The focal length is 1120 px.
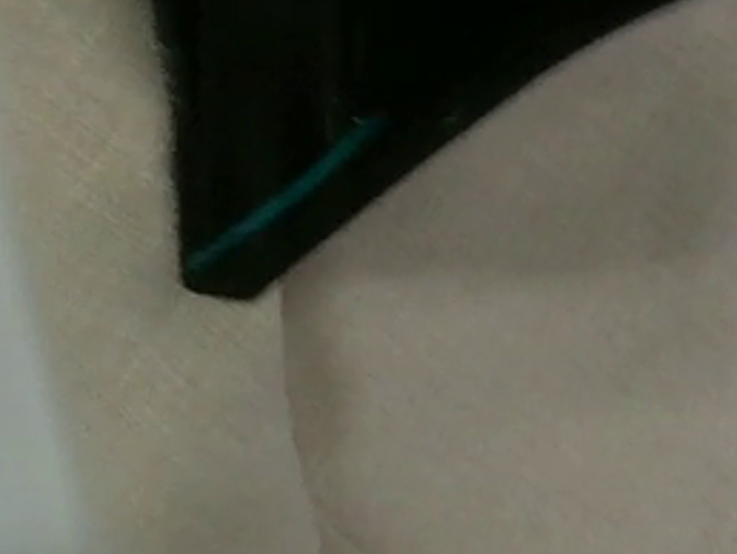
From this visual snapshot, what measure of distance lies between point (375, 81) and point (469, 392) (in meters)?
0.091

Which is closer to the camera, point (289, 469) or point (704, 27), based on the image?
point (289, 469)

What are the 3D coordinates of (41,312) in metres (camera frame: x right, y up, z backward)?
(-0.056, -0.006, -0.187)

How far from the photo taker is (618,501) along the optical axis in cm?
24.6

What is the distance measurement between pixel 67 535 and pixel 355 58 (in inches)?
3.85

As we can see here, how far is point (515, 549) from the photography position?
0.768ft

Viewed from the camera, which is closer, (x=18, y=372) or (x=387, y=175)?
(x=387, y=175)

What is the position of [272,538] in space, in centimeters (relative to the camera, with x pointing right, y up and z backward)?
(-1.7, -4.8, -19.9)

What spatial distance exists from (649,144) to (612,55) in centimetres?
2.0

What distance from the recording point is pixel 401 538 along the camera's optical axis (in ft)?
0.724

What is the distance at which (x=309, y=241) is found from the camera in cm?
16.8

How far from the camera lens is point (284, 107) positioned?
0.160m

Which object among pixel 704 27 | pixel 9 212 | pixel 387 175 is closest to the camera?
pixel 387 175

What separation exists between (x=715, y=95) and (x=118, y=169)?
0.437 ft

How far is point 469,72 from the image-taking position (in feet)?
0.490

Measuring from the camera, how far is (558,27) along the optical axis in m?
0.143

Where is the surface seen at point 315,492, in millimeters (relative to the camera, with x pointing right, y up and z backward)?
(-10, -41, -210)

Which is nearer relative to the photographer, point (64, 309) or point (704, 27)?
point (64, 309)

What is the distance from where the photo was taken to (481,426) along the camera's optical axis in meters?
0.229

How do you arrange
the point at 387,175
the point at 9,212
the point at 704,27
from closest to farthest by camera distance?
the point at 387,175 → the point at 9,212 → the point at 704,27

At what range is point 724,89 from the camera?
253 millimetres
